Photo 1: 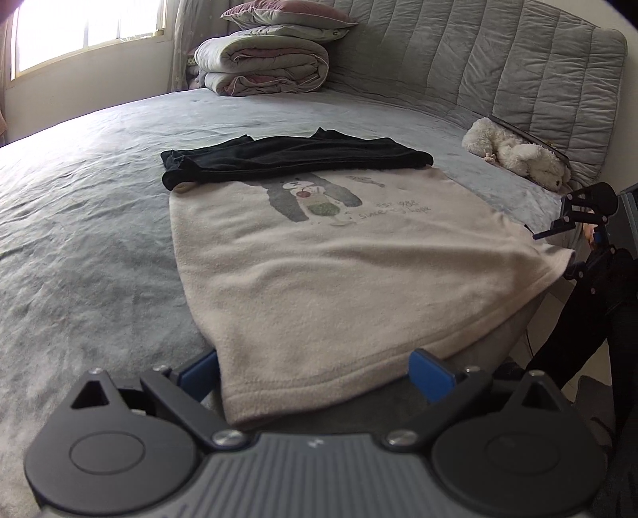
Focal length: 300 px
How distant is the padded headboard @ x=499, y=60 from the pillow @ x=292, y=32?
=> roughly 815 millimeters
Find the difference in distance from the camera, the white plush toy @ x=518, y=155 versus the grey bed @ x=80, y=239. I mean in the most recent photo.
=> roughly 318 millimeters
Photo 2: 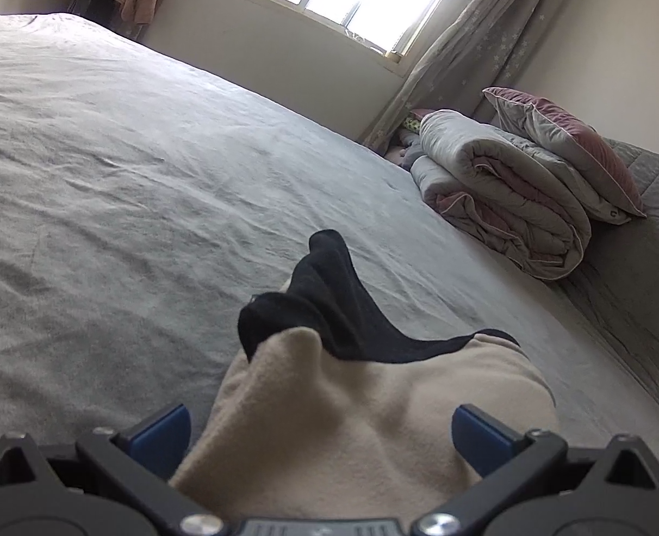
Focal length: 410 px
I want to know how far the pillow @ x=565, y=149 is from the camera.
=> roughly 942 millimeters
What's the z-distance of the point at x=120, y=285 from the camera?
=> roughly 189 millimeters
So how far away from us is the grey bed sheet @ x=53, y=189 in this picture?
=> roughly 226 millimeters
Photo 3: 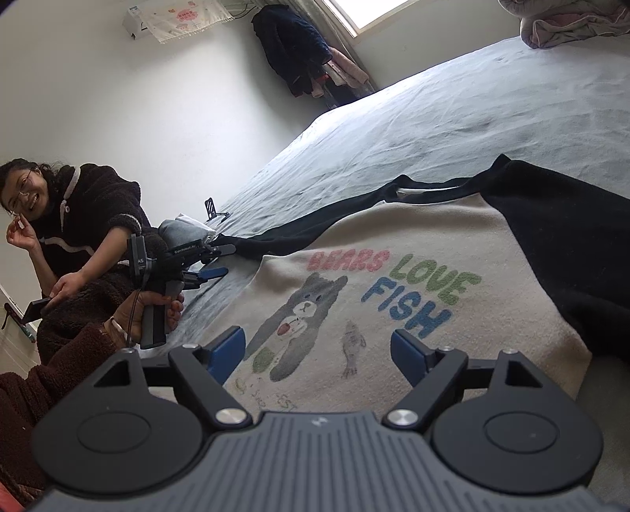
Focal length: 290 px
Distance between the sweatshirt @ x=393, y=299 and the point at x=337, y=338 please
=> roughly 53 millimeters
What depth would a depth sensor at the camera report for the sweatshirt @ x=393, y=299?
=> roughly 212 millimeters
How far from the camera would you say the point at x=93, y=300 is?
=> roughly 548 millimeters
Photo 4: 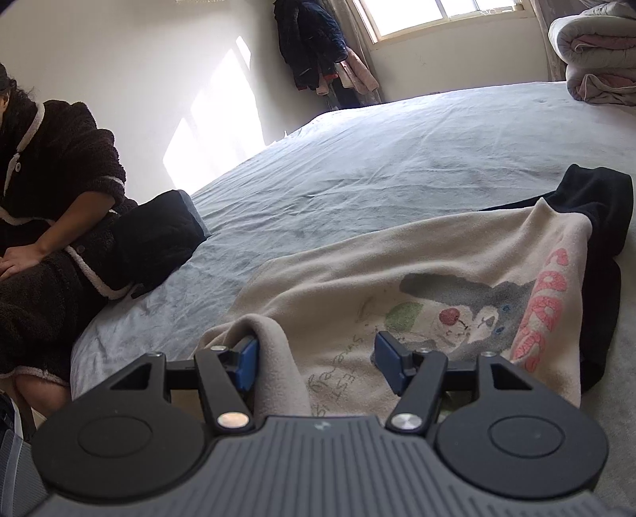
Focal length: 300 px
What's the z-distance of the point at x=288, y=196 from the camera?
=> roughly 593 millimeters
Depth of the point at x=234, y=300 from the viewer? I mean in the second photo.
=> roughly 236 millimeters
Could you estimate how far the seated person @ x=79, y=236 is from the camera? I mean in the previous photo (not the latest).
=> roughly 636 millimeters
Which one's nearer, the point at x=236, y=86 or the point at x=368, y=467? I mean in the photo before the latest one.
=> the point at x=368, y=467
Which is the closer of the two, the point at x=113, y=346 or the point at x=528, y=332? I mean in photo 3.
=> the point at x=528, y=332
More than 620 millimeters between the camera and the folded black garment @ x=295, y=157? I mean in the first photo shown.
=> no
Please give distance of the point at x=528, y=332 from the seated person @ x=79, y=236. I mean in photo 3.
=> roughly 950 millimeters
